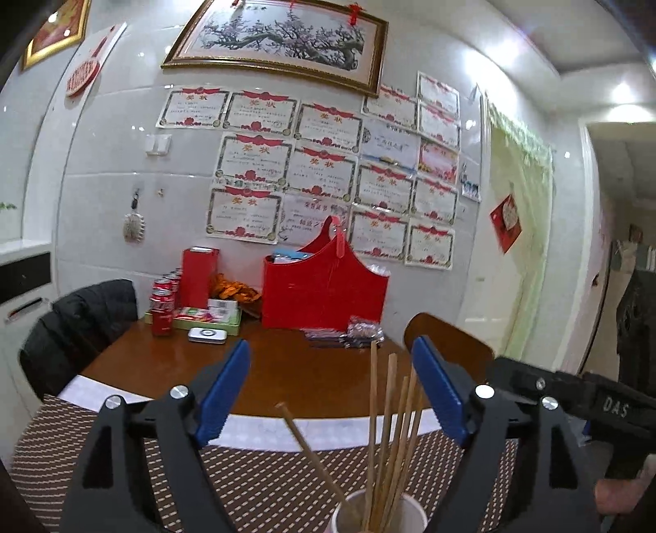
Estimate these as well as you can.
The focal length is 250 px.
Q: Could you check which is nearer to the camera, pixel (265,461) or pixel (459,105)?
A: Pixel (265,461), I think.
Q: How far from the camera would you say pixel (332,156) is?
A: It's roughly 0.90 m from the lens.
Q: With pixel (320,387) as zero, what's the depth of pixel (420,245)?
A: Pixel (420,245) sits 0.59 m further back.
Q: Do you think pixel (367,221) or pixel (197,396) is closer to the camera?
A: Should be pixel (197,396).
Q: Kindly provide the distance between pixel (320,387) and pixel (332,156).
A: 0.81 m or so.
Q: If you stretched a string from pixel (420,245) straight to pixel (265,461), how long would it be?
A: Looks like 1.03 m.
